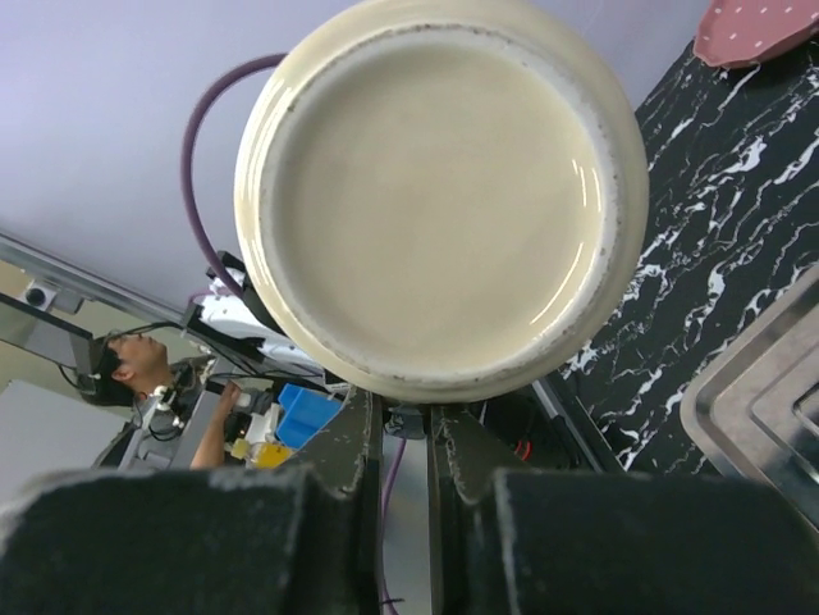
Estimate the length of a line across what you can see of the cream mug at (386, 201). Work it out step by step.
Physical span ≈ 8.1 cm
Endpoints: (236, 201), (646, 201)
Apparent span = 646 - 236 = 410 px
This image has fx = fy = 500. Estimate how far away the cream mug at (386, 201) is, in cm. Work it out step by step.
Depth = focal length * physical span / apparent span = 500 * 8.1 / 410 = 9.9 cm
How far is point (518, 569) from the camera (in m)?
0.032
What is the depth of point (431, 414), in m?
0.107
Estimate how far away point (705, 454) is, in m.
0.383
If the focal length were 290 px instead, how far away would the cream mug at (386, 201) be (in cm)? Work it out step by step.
Depth = focal length * physical span / apparent span = 290 * 8.1 / 410 = 5.7 cm
